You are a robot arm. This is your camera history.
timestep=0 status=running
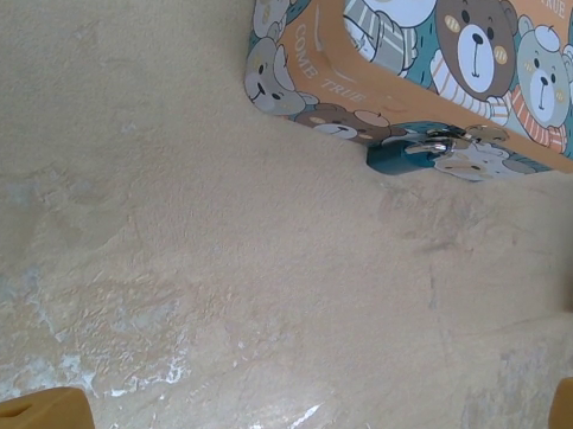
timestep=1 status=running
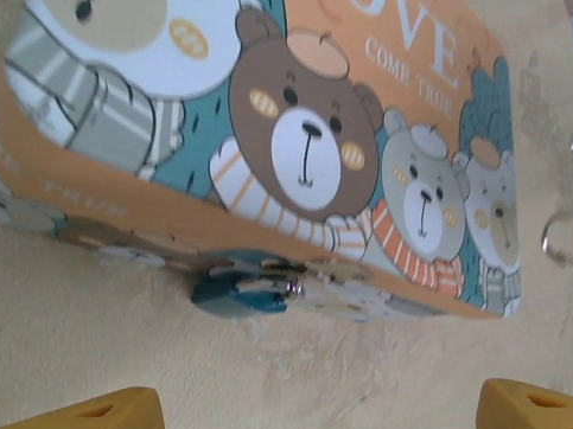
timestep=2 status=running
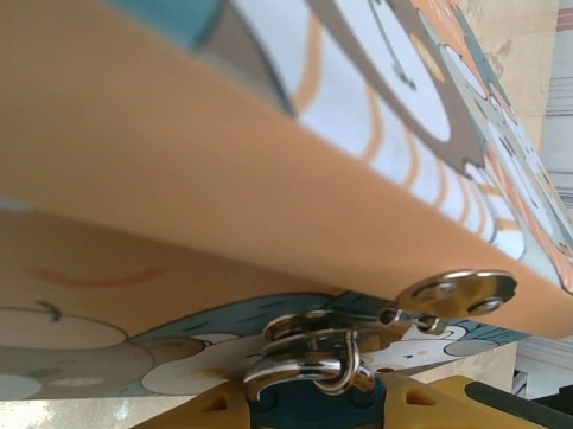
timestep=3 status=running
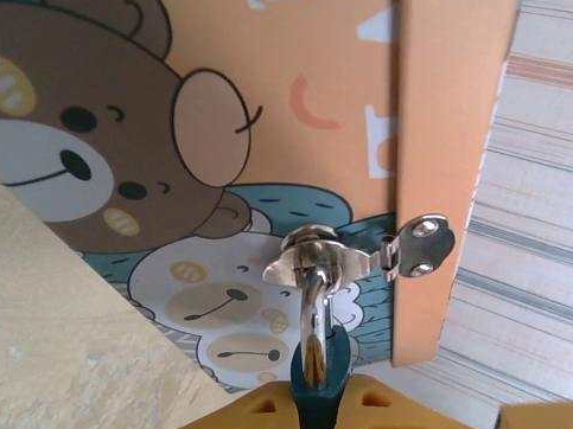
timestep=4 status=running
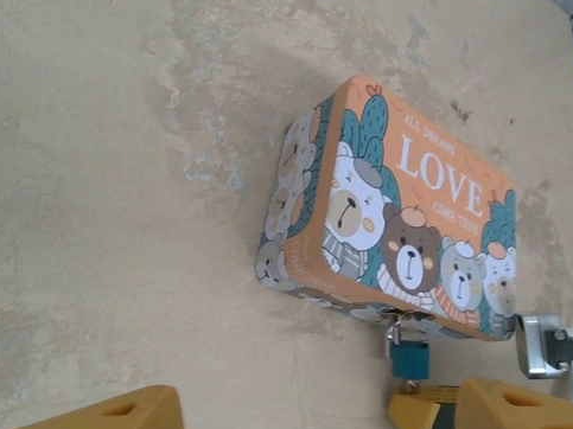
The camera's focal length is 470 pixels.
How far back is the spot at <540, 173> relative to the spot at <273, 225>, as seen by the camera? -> 0.249 metres
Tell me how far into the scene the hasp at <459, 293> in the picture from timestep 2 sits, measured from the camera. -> 0.063 metres
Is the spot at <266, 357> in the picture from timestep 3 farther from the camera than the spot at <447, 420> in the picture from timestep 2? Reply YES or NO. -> YES
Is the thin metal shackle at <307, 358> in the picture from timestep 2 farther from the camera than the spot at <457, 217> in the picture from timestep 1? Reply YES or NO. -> NO
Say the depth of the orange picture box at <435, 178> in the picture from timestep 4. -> 0.303 metres
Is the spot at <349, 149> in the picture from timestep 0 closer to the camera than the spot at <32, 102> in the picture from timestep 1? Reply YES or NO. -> NO
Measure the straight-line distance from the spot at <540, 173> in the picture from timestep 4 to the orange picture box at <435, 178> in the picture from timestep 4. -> 0.318 metres
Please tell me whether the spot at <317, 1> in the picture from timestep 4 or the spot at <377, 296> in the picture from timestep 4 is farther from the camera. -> The spot at <317, 1> in the picture from timestep 4
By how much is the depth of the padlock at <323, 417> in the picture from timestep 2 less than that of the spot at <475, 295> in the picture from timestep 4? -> 0.218 metres
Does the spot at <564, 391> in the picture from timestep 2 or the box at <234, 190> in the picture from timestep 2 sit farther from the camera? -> The spot at <564, 391> in the picture from timestep 2
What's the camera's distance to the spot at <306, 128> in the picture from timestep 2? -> 0.037 metres
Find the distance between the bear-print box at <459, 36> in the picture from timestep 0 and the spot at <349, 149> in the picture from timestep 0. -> 0.079 metres
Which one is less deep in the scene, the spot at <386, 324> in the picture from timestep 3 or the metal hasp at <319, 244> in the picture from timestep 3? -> The metal hasp at <319, 244> in the picture from timestep 3
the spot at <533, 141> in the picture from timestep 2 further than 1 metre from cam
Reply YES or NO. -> NO
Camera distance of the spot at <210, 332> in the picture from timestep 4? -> 0.269 metres
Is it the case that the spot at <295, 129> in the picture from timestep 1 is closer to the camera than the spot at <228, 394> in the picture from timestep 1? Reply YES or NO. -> YES
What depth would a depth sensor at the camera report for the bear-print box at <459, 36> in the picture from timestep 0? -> 0.173 metres
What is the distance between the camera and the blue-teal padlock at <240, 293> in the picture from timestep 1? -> 0.149 metres
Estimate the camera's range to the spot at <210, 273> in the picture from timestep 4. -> 0.278 metres
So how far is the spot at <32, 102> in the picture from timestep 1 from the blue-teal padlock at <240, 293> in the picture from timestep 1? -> 0.086 metres
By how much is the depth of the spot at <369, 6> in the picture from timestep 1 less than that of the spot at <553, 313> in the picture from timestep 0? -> 0.178 metres
